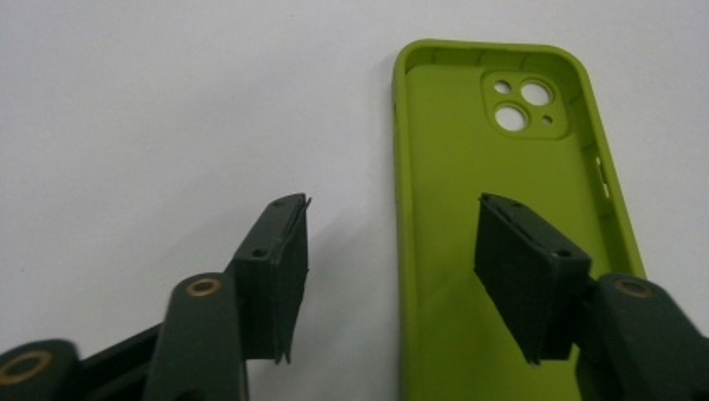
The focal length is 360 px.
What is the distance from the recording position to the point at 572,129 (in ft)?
0.466

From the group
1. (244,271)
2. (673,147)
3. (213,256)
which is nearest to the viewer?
(244,271)

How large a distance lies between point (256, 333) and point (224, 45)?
129mm

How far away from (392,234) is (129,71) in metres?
0.125

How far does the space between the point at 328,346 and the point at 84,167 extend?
107mm

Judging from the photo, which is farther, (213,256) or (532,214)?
(213,256)

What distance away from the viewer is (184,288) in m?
0.064

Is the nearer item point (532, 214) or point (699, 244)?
point (532, 214)

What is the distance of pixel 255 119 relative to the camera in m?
0.140

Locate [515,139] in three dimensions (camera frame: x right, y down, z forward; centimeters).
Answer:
(6.3, -2.3, 13.9)

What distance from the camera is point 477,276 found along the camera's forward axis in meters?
0.113

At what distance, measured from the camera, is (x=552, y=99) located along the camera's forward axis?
14.9 centimetres

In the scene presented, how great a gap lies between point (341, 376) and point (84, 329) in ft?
0.259

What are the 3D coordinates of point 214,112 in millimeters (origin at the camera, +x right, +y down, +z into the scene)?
(-54, -34, 141)

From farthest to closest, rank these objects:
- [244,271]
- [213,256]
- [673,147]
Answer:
[673,147] → [213,256] → [244,271]

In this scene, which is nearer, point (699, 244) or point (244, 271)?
point (244, 271)

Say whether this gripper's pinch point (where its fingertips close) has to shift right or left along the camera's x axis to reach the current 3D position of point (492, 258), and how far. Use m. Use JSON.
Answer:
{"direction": "right", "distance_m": 0.023}

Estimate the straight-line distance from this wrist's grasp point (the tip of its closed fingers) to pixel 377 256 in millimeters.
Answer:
15

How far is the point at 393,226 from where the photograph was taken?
126mm

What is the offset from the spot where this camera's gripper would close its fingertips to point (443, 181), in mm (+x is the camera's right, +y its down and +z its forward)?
(22, -13, 19)

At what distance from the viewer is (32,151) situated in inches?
5.15

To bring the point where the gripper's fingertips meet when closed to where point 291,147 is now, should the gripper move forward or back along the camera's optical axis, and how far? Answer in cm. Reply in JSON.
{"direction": "forward", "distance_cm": 2.4}

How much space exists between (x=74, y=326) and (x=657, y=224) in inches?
7.80

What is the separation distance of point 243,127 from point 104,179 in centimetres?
5.2

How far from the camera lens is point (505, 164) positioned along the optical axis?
0.442 feet

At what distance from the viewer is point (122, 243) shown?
0.119 metres

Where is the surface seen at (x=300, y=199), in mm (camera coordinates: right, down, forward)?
(-14, 0, 95)
